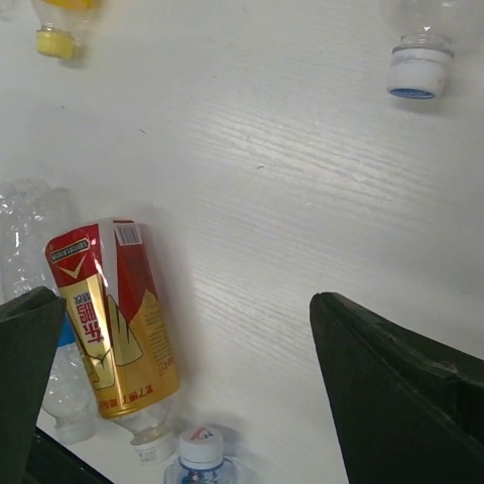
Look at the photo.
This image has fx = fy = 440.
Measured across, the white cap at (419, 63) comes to three centimetres.
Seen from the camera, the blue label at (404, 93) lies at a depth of twenty-five centimetres.
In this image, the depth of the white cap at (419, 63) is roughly twenty-four centimetres.
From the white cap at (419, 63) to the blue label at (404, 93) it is two centimetres.
